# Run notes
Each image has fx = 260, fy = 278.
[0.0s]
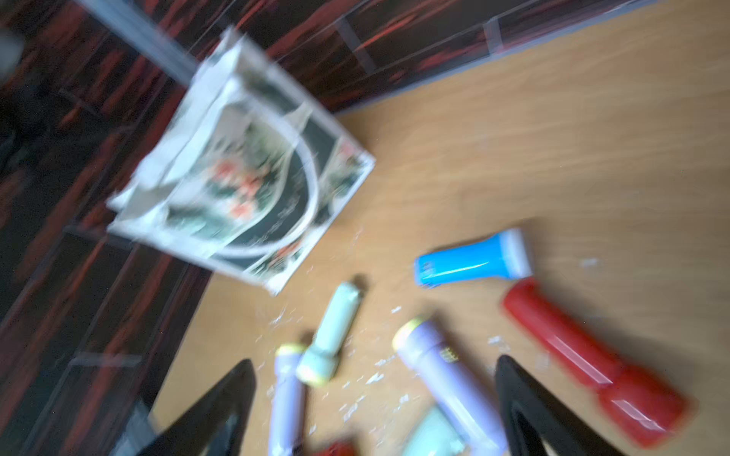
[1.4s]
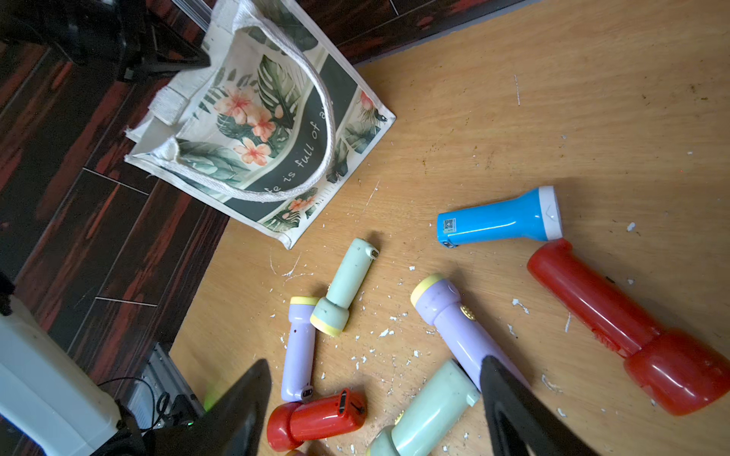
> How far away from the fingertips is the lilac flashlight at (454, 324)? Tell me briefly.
The lilac flashlight at (454, 324) is 16.7 cm away.
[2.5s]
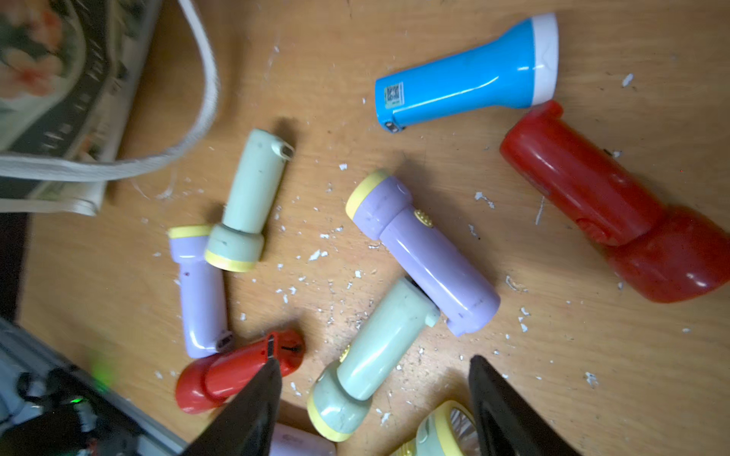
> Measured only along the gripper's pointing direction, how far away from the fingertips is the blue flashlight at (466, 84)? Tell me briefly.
Estimated 12.7 cm.
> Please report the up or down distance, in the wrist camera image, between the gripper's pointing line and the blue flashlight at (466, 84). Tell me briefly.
Looks like 9.1 cm up.
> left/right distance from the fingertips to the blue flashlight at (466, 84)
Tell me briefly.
6.0 cm to the right.
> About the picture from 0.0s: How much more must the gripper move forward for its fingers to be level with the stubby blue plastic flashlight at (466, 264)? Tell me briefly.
Roughly 16.5 cm ahead of the tips.
